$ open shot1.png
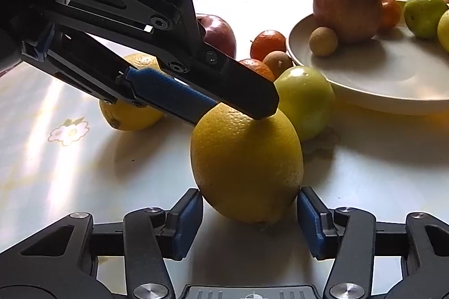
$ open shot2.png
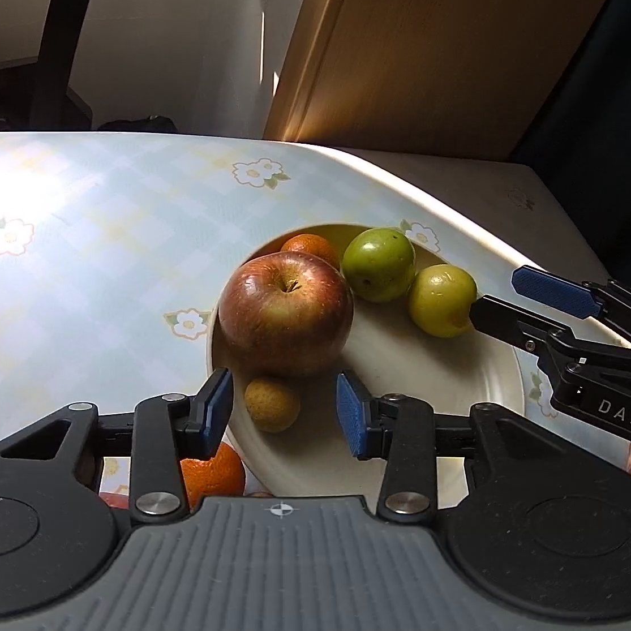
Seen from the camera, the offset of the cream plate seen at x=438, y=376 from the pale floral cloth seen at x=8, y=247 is 27 cm to the right, 8 cm down and 2 cm forward.
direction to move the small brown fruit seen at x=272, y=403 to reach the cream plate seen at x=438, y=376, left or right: right
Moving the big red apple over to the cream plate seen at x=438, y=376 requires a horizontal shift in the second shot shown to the right.
